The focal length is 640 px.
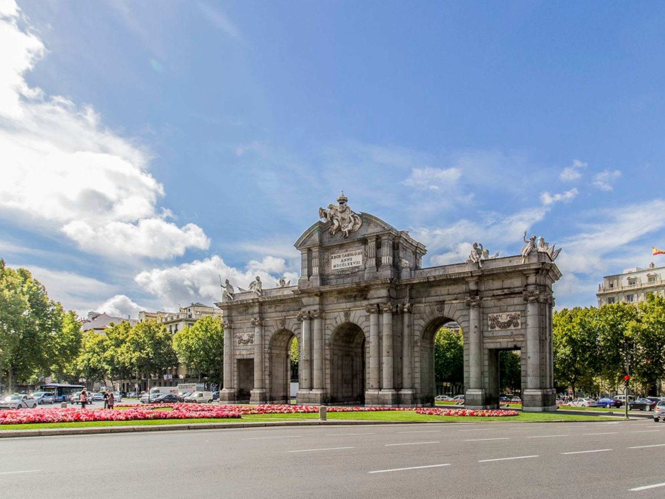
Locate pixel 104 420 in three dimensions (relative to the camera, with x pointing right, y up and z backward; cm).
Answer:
(-1083, -814, -3069)

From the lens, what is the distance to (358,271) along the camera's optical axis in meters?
53.5

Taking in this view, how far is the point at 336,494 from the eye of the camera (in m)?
11.5

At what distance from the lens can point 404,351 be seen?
50668 millimetres

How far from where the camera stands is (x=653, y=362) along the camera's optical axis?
67.5 meters

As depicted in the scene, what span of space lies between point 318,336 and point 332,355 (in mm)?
2109

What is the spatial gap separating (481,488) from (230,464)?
6.34m

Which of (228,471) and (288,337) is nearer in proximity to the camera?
(228,471)

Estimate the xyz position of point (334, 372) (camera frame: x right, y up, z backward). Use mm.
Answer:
(146, -10665, -55399)

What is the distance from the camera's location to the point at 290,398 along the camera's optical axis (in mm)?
75399

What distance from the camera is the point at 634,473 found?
14307 mm

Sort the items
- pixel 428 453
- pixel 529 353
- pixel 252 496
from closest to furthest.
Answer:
pixel 252 496 < pixel 428 453 < pixel 529 353

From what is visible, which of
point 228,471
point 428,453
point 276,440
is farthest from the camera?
point 276,440

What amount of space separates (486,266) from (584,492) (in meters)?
36.2

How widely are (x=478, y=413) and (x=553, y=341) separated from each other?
36768 millimetres

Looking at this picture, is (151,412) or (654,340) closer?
(151,412)

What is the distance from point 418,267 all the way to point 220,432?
93.5ft

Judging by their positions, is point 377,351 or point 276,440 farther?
point 377,351

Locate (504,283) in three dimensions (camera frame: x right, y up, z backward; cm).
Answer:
(1250, -246, -4629)

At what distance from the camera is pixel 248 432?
92.2ft

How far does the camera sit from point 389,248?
170 ft

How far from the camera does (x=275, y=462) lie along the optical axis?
631 inches

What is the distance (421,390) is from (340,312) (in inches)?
370
